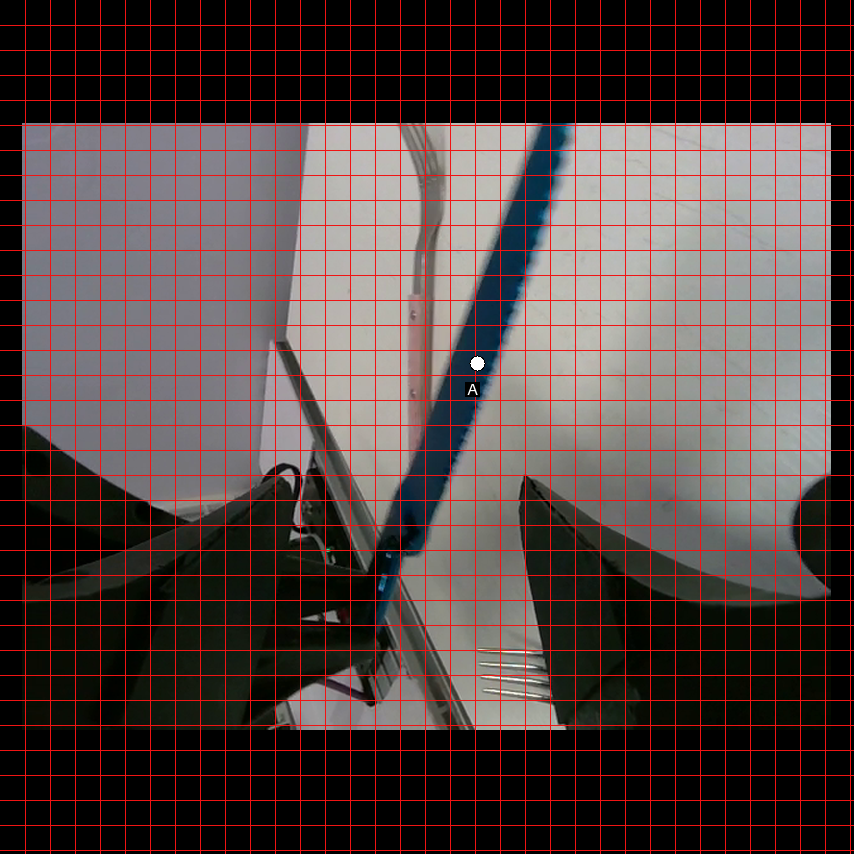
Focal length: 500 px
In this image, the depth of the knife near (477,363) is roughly 112 mm.
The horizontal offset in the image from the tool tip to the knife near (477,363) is 18 mm right.
